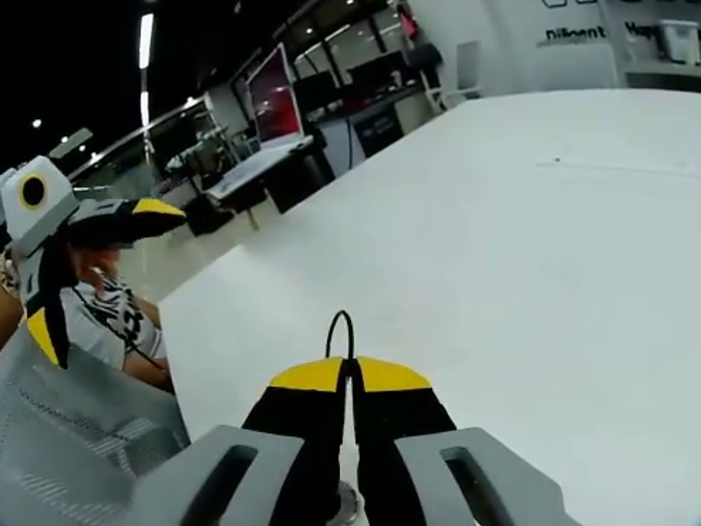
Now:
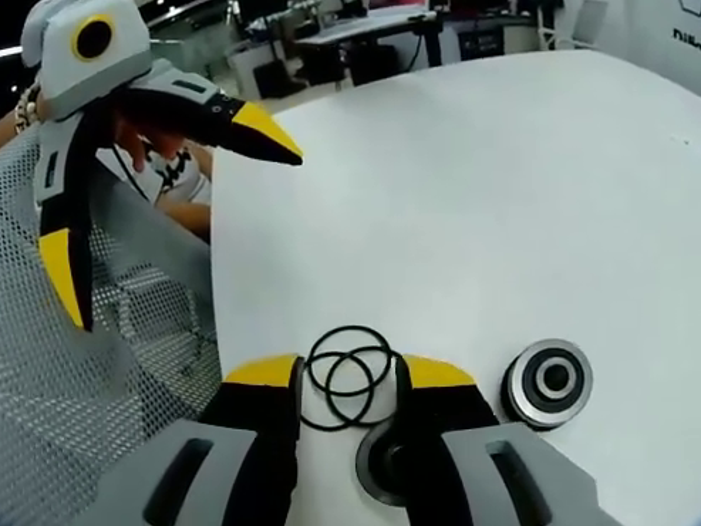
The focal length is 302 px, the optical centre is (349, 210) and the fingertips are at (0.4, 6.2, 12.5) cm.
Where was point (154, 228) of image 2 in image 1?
[131, 388]
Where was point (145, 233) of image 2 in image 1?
[127, 393]
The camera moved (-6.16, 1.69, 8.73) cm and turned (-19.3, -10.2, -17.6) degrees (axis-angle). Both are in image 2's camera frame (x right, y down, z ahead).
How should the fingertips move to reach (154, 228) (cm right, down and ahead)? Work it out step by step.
In image 1: (131, 388)
Lens distortion: too large to triangulate
Depth ≈ 20.4 cm
Right of the camera ≈ -15.6 cm
Down from the camera ≈ 1.4 cm
From the fingertips = (right, down, depth) − fingertips = (-15.6, 1.4, 20.4) − (0.4, 6.2, 12.5) = (-16.0, -4.8, 7.9) cm
If I closed now, would that point be between the fingertips? no
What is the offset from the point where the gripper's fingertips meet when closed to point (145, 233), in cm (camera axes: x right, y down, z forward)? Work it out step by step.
In image 1: (127, 393)
Lens distortion: too large to triangulate
Depth ≈ 19.5 cm
Right of the camera ≈ -15.8 cm
Down from the camera ≈ 1.8 cm
From the fingertips = (right, down, depth) − fingertips = (-15.8, 1.8, 19.5) − (0.4, 6.2, 12.5) = (-16.2, -4.4, 7.0) cm
If I closed now, would that point be between the fingertips? no
